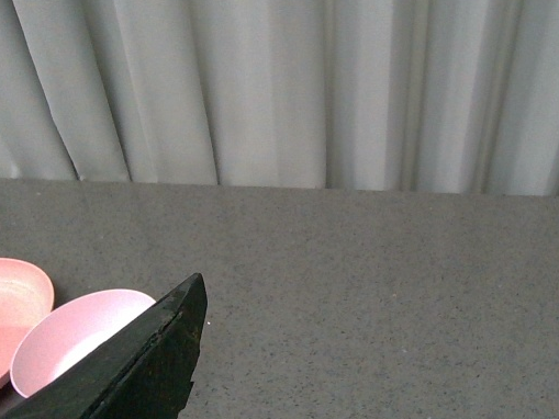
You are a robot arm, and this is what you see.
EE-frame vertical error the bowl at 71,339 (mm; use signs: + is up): -266
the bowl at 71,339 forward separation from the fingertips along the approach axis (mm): 209
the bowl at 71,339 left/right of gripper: left
